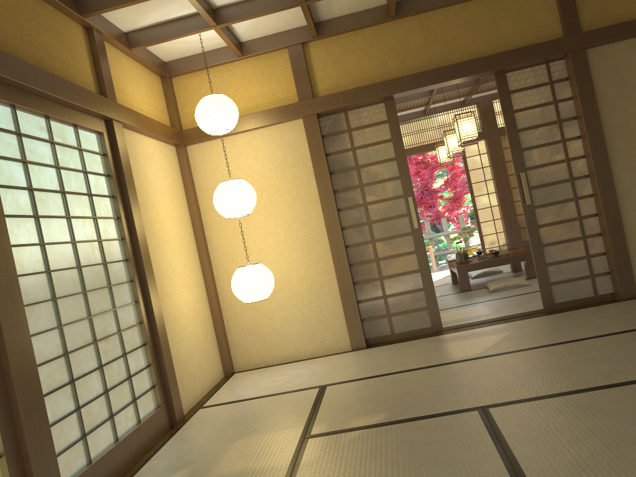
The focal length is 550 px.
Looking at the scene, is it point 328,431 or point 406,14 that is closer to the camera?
point 328,431

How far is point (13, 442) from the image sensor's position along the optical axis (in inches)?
94.3

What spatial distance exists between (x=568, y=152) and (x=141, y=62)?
12.7 ft

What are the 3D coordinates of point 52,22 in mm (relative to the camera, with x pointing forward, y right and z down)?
(3478, -1676, -1363)

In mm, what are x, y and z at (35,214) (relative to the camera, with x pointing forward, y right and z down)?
(2934, -1504, -127)

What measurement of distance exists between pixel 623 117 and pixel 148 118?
13.4ft

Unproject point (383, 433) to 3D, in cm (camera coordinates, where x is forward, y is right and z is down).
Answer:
(294, 35, 104)

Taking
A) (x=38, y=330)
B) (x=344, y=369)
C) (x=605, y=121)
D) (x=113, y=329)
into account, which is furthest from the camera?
(x=605, y=121)

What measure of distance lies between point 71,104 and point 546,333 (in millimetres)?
3739

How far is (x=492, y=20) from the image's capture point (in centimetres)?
494

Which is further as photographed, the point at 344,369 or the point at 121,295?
the point at 344,369

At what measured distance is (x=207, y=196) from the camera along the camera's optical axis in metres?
5.30

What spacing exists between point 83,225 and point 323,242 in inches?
92.1

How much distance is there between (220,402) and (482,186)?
7.47 m

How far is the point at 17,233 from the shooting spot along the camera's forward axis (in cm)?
276

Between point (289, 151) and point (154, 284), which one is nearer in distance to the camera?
point (154, 284)

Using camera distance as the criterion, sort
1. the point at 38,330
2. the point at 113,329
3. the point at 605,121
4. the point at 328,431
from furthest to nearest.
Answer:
the point at 605,121 → the point at 113,329 → the point at 328,431 → the point at 38,330

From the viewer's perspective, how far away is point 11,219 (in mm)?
2735

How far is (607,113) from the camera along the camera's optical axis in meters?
4.85

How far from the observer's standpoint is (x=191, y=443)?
346 centimetres

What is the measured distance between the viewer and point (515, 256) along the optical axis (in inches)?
280

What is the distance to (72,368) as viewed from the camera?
2.97 m

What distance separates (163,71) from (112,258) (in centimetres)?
226
